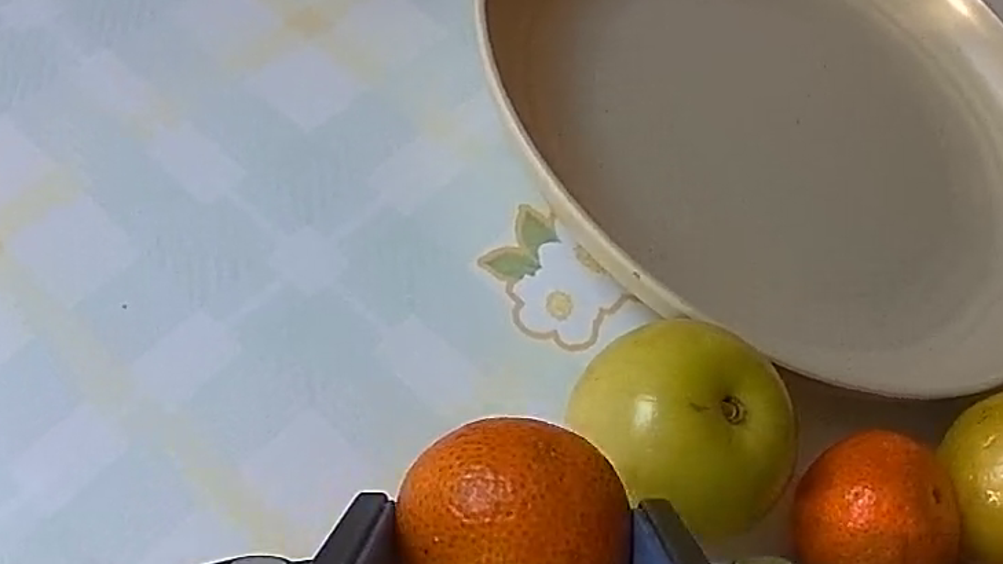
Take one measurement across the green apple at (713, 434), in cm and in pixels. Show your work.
Actual size ≈ 4.4 cm
Opposite edges: (588, 364), (789, 476)
Apparent size = √((789 − 588)² + (476 − 364)²) = 230 px
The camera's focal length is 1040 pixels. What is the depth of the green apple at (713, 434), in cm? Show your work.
Distance from the camera = focal length × actual size / apparent size = 1040 × 4.4 / 230 = 19.9 cm
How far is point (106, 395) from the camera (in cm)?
20.0
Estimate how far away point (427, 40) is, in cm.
27.5
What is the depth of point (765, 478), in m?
0.187
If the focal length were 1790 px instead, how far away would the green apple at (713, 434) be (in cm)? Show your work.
Distance from the camera = focal length × actual size / apparent size = 1790 × 4.4 / 230 = 34.2 cm
